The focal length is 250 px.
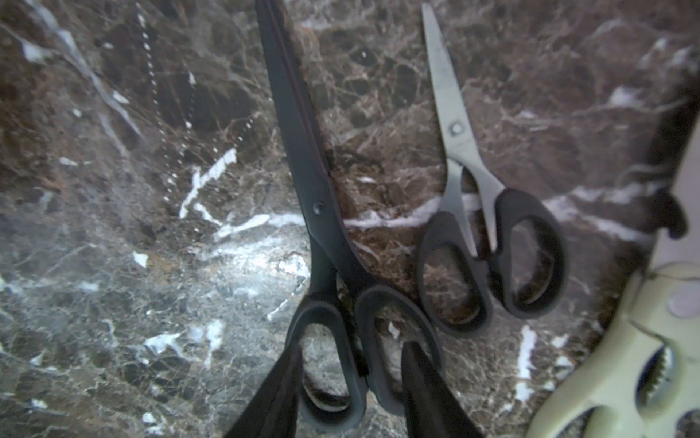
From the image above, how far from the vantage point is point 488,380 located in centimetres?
11.7

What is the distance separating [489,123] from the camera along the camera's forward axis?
0.299ft

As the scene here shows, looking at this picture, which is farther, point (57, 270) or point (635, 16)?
point (57, 270)

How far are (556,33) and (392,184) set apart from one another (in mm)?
72

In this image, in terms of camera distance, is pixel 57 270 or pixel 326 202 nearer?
pixel 326 202

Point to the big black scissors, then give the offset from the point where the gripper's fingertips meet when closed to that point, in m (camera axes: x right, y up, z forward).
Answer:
(322, 212), offset (-0.011, 0.053, 0.002)

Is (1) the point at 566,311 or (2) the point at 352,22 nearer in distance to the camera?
(2) the point at 352,22

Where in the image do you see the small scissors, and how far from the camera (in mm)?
(456, 130), 90 mm

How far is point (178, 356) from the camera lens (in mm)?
125

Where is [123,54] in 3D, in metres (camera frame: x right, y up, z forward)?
(-0.085, 0.059, 0.093)

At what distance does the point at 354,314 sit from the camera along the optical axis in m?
0.108

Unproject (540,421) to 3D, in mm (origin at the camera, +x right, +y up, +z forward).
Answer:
(91, -89, 116)

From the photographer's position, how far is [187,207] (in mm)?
105

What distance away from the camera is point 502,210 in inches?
3.69

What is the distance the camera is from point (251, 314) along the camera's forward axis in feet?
0.381

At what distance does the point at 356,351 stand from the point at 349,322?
0.015 meters

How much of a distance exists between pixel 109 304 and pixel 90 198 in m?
0.050

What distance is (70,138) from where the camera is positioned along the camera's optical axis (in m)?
0.102

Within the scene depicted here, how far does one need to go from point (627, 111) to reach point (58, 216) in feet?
0.770
